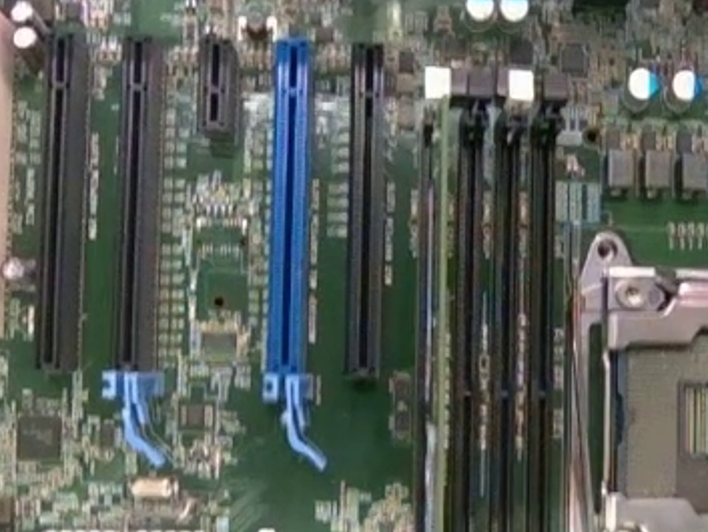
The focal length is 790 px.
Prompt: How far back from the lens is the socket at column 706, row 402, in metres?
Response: 0.210

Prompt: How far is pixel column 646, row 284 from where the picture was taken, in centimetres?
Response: 21.3

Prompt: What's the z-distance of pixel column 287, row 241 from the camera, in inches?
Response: 8.7

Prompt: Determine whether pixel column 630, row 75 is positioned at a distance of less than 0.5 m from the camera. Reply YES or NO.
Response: YES

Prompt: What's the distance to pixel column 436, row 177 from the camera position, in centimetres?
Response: 22.3

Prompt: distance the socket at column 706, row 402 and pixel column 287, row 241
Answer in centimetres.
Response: 12.5

